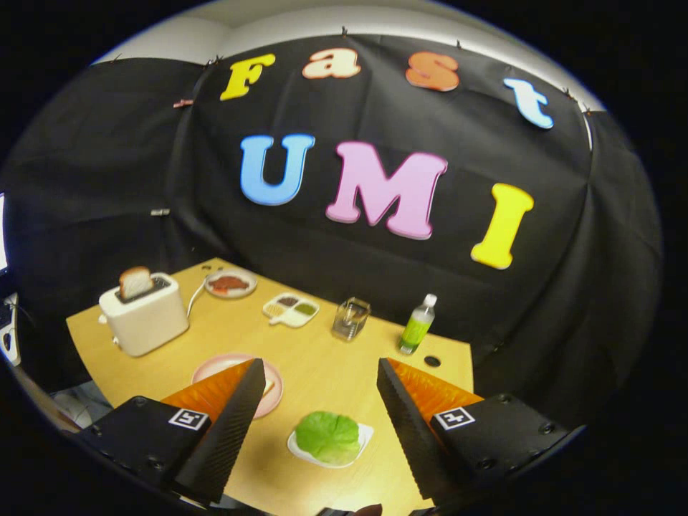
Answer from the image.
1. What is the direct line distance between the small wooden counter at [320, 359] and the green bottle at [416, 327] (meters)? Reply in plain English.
Straight-line distance, the small wooden counter at [320, 359] to the green bottle at [416, 327]: 0.267 m.
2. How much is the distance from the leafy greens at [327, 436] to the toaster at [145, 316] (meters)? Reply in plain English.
The vector from the leafy greens at [327, 436] to the toaster at [145, 316] has a length of 0.476 m.
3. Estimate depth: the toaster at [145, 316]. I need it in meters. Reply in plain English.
In camera coordinates, the toaster at [145, 316] has a depth of 0.368 m.
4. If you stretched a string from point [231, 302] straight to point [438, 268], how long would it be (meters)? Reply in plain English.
Taking depth into account, point [231, 302] and point [438, 268] are 0.701 m apart.
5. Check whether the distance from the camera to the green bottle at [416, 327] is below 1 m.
yes
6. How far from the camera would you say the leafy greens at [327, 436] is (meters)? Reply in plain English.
The scene depth at the leafy greens at [327, 436] is 0.295 m.
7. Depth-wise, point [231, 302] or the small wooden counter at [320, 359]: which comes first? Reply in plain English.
Looking at point [231, 302] and the small wooden counter at [320, 359], what sits nearer the lens is the small wooden counter at [320, 359].
